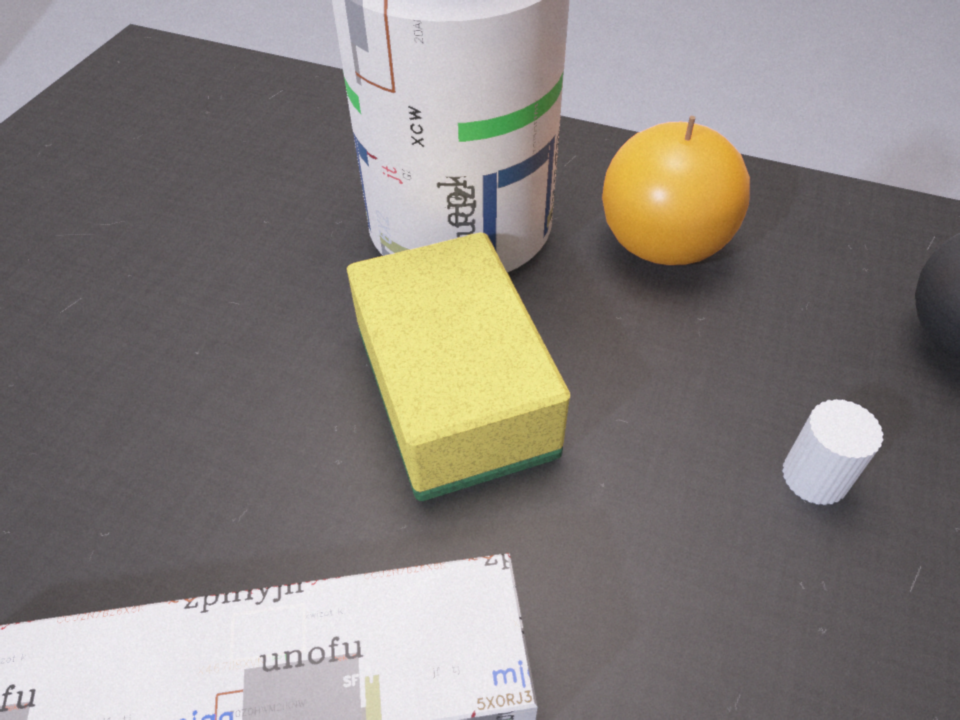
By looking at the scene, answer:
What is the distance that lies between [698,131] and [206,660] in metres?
0.266

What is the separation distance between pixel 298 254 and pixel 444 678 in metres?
0.218

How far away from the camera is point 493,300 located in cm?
28.8

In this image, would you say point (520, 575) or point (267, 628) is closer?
point (267, 628)

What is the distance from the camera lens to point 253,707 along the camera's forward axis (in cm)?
20.2

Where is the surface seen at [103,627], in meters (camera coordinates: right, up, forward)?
(-0.104, -0.074, 0.215)

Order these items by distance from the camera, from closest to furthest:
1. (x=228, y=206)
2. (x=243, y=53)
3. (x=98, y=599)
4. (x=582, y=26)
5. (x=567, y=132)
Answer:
1. (x=98, y=599)
2. (x=228, y=206)
3. (x=567, y=132)
4. (x=243, y=53)
5. (x=582, y=26)

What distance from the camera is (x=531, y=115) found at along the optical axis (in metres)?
0.289

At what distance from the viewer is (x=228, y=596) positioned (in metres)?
0.221

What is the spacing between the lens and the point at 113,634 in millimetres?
214

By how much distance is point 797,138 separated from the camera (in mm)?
1540

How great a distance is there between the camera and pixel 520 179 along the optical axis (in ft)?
1.012

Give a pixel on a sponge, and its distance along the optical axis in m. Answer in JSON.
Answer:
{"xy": [458, 365], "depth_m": 0.269}

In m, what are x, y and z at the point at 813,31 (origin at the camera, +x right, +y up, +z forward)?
(0.767, 0.755, 1.793)

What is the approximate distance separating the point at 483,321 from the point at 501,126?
7.2 centimetres

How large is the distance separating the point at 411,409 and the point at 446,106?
0.107 m

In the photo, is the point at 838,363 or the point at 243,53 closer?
the point at 838,363

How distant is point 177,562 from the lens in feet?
0.877
